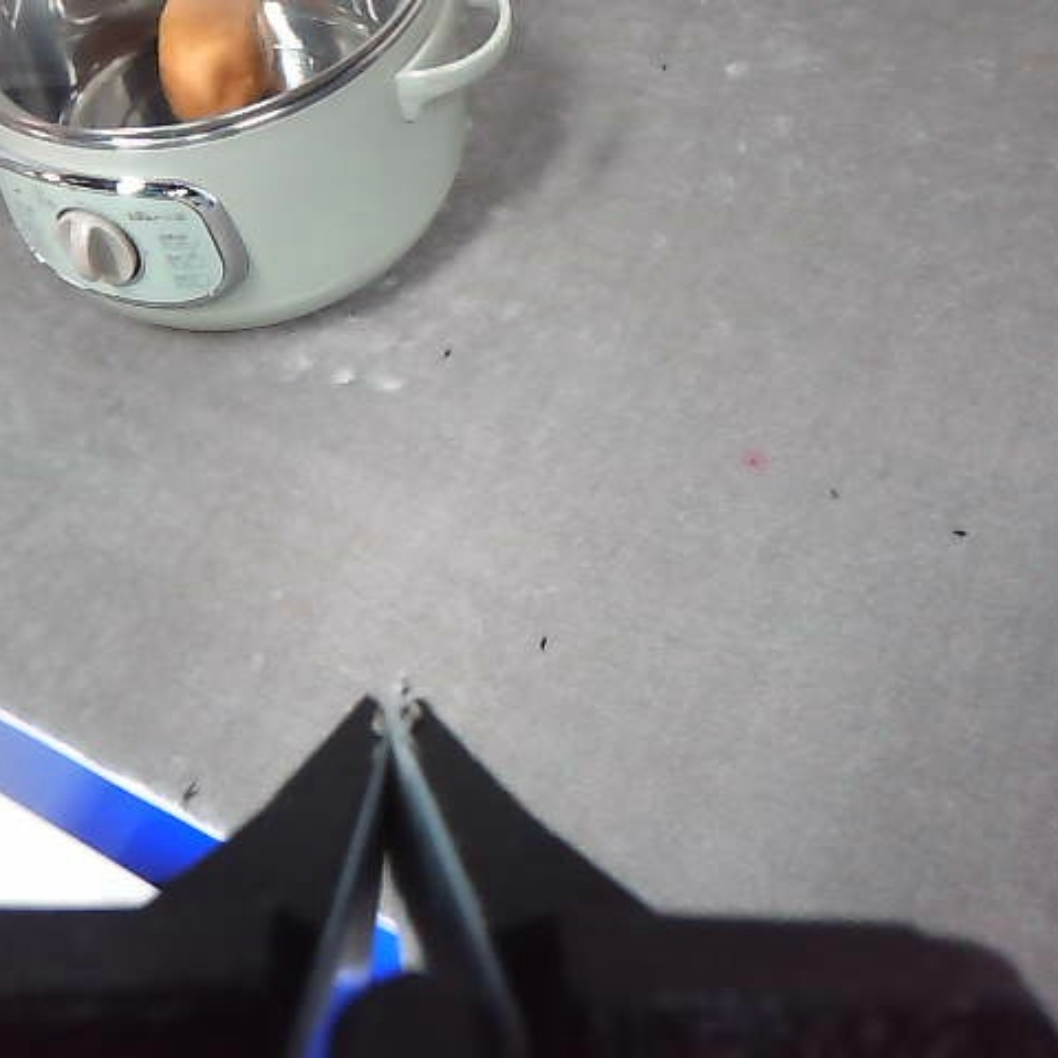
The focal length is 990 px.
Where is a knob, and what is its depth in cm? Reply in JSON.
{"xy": [98, 243], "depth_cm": 44.9}
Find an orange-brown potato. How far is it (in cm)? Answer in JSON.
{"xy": [214, 56], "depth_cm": 48.4}
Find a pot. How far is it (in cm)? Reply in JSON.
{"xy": [254, 214], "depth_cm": 44.4}
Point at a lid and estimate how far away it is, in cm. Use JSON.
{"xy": [62, 71], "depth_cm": 51.4}
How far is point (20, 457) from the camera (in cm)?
50.2
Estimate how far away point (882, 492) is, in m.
0.442
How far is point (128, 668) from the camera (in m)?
0.441
